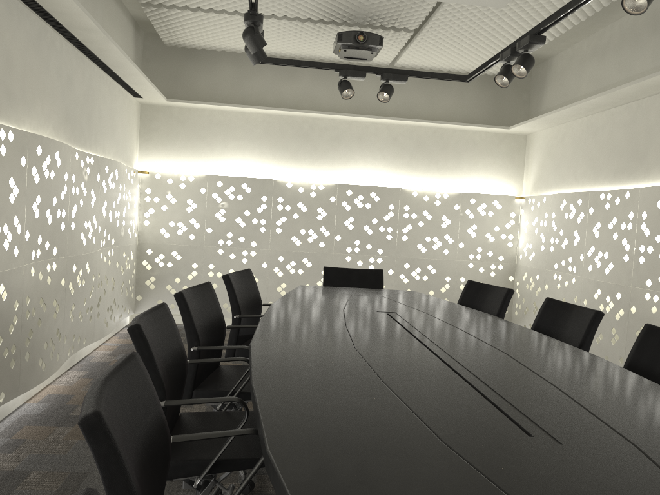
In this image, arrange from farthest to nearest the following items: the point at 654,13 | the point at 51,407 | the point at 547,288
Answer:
the point at 547,288
the point at 654,13
the point at 51,407

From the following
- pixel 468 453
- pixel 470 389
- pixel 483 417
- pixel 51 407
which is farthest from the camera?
pixel 51 407

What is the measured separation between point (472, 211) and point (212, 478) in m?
4.20

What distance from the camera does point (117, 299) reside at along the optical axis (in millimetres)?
4601

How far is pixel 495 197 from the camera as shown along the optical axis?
546 centimetres

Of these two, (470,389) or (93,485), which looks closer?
(470,389)

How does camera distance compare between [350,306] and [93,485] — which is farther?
[350,306]

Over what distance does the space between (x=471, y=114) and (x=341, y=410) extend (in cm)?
479

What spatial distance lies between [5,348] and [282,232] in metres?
2.90

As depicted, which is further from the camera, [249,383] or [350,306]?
[350,306]

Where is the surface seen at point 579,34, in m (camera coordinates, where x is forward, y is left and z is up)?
(4.56, -1.99, 1.70)

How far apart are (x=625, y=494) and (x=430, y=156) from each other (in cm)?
480

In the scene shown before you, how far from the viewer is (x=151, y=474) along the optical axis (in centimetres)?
115

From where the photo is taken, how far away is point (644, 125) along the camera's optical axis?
384 centimetres

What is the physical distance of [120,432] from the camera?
39.2 inches

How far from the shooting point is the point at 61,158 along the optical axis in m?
3.18

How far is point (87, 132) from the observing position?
3.82m

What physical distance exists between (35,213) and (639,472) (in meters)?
3.00

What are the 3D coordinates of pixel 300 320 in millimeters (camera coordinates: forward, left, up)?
(2359, 121, -299)

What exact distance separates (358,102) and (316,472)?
4827mm

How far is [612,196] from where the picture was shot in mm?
4063

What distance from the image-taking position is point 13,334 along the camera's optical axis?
2738mm

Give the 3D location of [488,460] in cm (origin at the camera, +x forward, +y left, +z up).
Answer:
(105, -29, -39)
